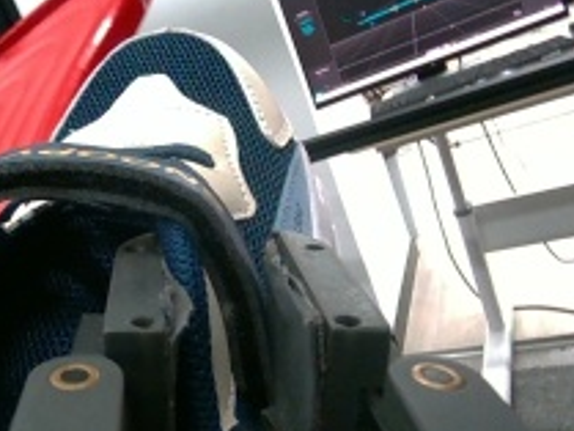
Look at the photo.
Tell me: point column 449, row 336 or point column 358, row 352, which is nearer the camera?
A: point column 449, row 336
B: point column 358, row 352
B
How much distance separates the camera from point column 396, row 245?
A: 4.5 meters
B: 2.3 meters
B
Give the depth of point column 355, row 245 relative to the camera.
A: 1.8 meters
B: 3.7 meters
A
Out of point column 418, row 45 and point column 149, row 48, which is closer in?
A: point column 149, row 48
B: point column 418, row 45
A
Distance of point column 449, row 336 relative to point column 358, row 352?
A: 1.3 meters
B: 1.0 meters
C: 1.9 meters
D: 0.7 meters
C
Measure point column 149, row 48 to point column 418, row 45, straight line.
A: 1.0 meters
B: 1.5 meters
B
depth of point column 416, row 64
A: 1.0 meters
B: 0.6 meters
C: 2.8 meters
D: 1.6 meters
D
